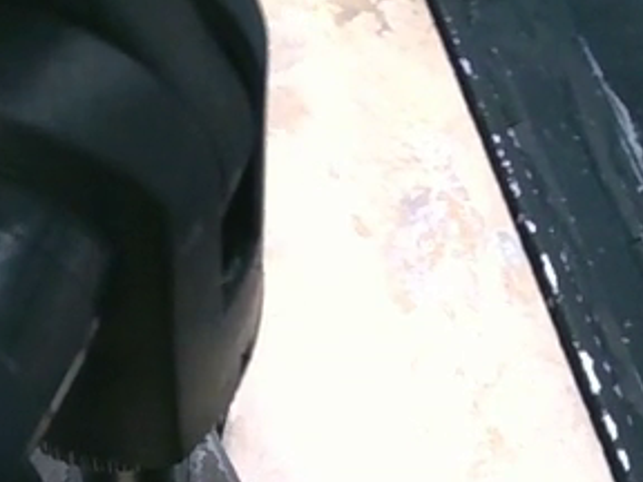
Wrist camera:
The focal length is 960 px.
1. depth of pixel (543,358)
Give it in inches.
15.7 inches
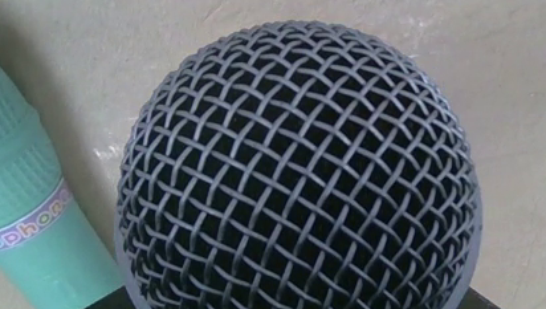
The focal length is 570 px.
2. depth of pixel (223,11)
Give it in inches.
8.4 inches
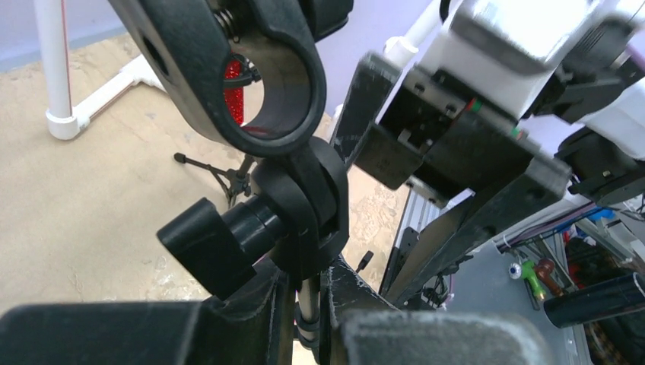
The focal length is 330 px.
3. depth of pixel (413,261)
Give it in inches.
8.2 inches
